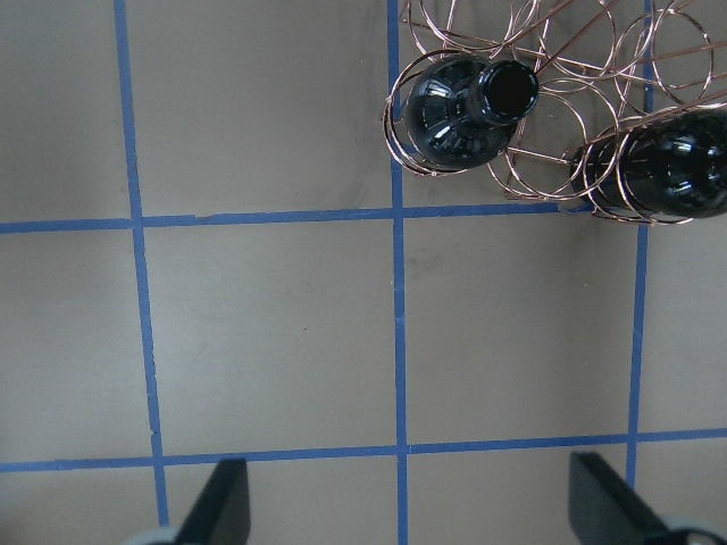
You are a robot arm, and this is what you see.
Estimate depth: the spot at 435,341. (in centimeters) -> 52.0 cm.
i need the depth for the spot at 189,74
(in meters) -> 0.474 m.
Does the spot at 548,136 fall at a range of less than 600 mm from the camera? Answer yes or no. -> Yes.
